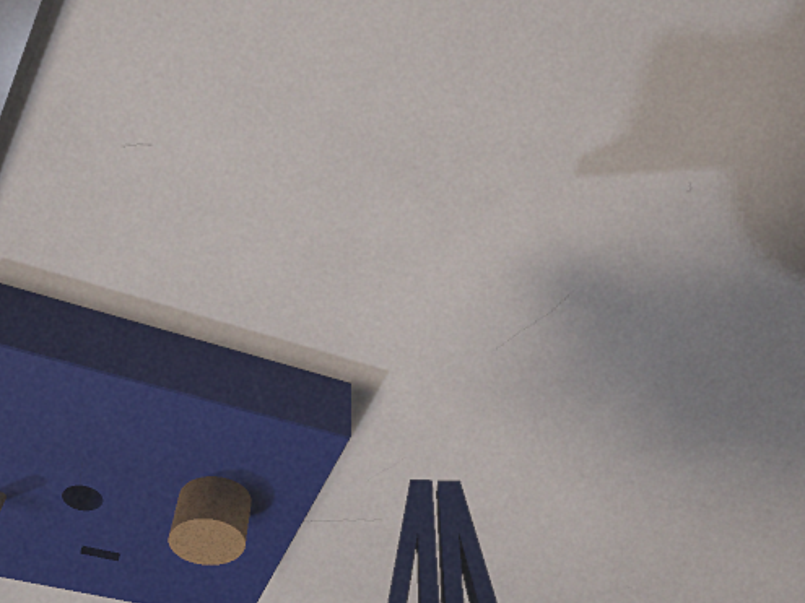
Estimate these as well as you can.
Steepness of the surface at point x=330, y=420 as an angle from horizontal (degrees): 90 deg
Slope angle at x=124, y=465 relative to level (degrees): 0 deg
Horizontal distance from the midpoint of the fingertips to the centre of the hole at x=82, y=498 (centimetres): 11.6 cm
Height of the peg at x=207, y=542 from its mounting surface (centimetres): 1.4 cm
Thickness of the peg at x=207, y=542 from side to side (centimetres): 2.1 cm
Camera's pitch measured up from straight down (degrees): 37 deg
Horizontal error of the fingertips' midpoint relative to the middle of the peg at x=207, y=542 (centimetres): 9.0 cm
